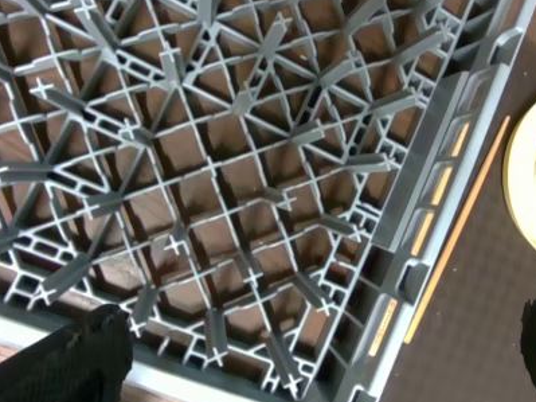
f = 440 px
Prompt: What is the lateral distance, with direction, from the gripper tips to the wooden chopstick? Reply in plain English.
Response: 175mm to the right, more or less.

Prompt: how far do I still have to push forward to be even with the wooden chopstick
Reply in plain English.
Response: The wooden chopstick is 329mm ahead.

